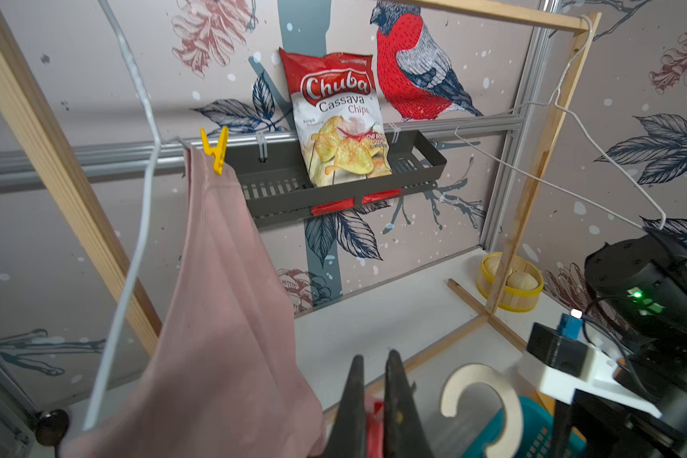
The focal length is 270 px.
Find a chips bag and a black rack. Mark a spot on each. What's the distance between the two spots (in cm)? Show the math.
Chips bag: pixel (332, 87), depth ≈ 48.6 cm
Black rack: pixel (281, 195), depth ≈ 39.2 cm
Difference across the image ≈ 19.8 cm
Depth difference = 48.6 - 39.2 = 9.4 cm
Distance = sqrt(difference across the image^2 + depth difference^2) = sqrt(19.8^2 + 9.4^2) = 21.9 cm
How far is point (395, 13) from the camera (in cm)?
54.3
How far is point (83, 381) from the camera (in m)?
0.522
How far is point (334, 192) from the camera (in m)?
0.434
